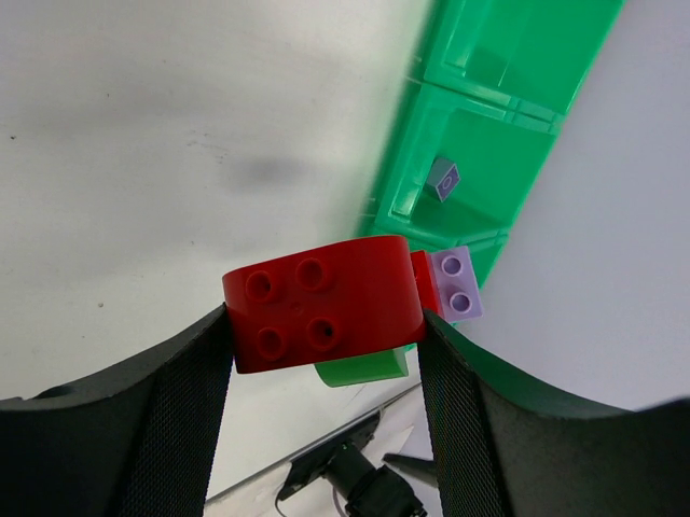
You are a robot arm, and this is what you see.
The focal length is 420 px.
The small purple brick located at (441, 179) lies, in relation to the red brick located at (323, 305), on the right side of it in the image.
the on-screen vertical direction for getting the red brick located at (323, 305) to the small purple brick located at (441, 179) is up
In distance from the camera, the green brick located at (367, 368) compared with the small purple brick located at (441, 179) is closer.
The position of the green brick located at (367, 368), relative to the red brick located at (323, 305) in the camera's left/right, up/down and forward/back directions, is 1 centimetre right, 3 centimetres down and 4 centimetres forward.
